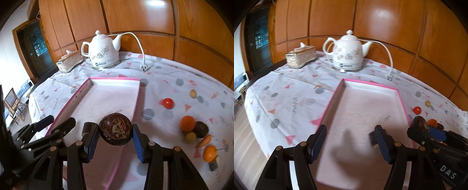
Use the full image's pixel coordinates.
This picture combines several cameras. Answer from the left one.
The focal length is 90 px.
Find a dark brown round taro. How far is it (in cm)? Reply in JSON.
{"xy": [115, 128], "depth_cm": 10.4}
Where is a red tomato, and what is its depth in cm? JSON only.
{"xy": [168, 102], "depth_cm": 19.2}
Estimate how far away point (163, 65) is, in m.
0.345
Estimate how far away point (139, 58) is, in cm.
39.5
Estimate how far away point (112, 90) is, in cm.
27.7
